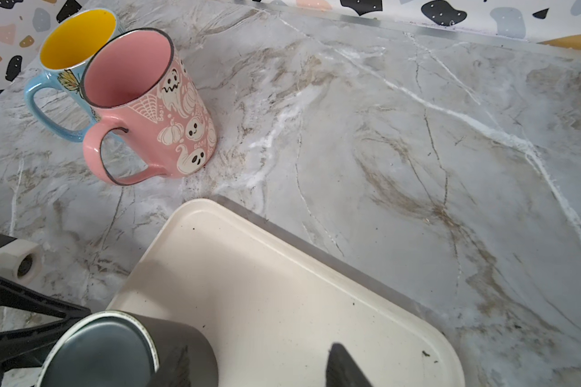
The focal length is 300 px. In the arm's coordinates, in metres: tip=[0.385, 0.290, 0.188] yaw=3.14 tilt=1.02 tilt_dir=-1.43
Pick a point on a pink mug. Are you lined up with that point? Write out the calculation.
Pink mug: pixel (166, 141)
Going straight down, the gripper lands at: (304, 370)
Offset right in the image ≈ -0.105 m
Offset up in the image ≈ 0.175 m
Image right, in the arm's axes = (cos(yaw), sin(yaw)) = (cos(3.14), sin(3.14)) = (-1.000, 0.002)
Image up, in the arm's axes = (-sin(yaw), cos(yaw)) = (-0.002, -1.000)
Move = offset right × image right + offset up × image up = -0.105 × (-1.000, 0.002) + 0.175 × (-0.002, -1.000) = (0.105, -0.175) m
Target = tip + move = (0.385, 0.290) + (0.105, -0.175) = (0.490, 0.115) m
Length of the move = √(0.105² + (-0.175)²) = 0.204 m
Lined up (within 0.02 m)? 0.204 ≥ 0.02, so no
